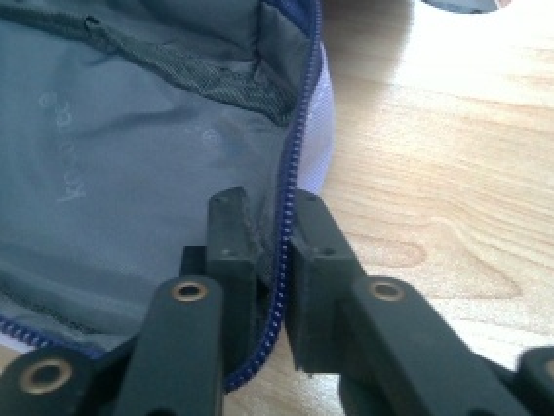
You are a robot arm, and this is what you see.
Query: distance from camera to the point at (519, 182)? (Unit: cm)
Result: 14.1
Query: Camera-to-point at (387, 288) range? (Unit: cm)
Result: 7.4
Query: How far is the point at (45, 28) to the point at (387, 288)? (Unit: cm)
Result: 16.1
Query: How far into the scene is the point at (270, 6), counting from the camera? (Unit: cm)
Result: 13.0
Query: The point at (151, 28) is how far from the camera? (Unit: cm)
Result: 15.1
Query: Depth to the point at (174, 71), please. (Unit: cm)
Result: 14.2
